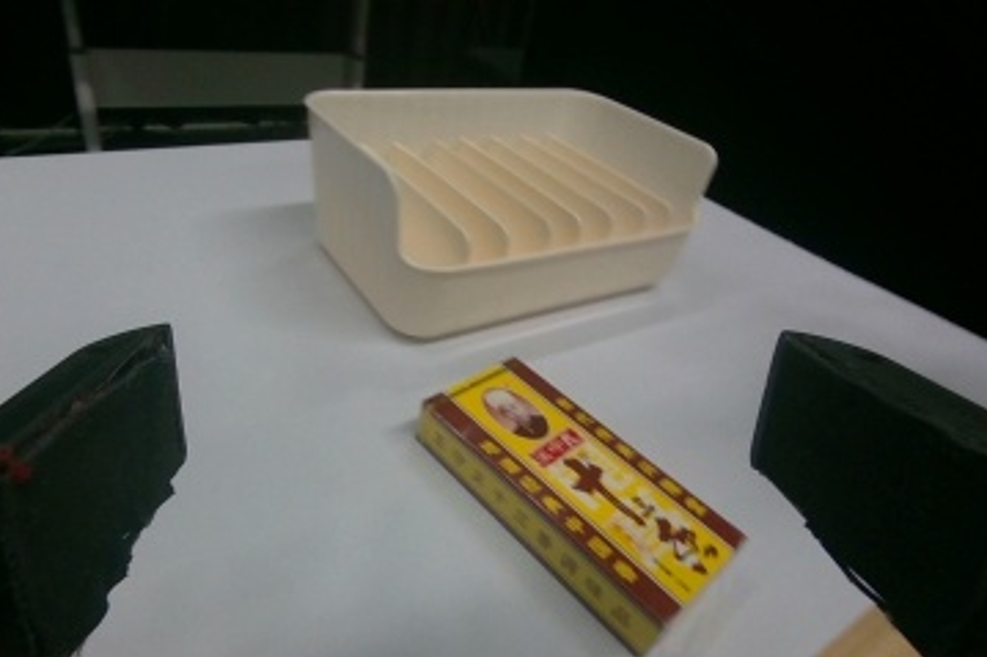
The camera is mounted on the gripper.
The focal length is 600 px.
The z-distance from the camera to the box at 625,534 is 0.211 m.
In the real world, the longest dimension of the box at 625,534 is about 0.116 m.
